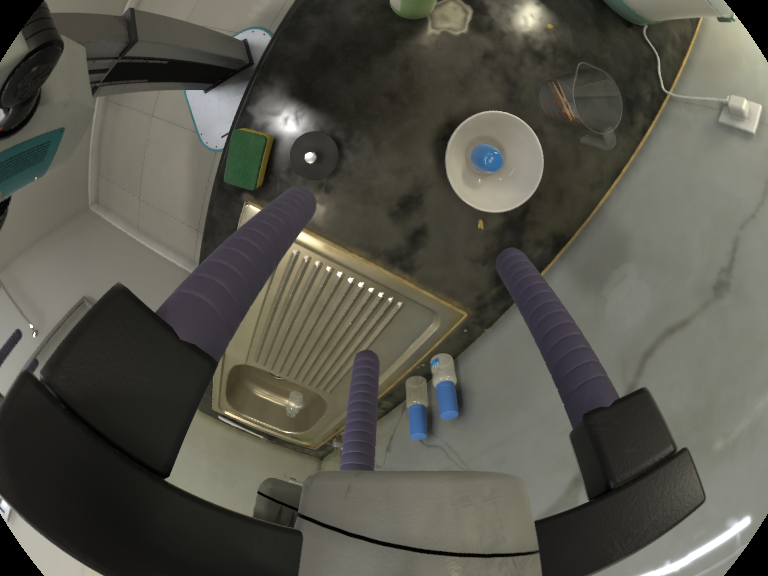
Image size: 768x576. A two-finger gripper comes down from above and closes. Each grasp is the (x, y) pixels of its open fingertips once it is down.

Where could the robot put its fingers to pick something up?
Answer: [[304, 131], [326, 180]]

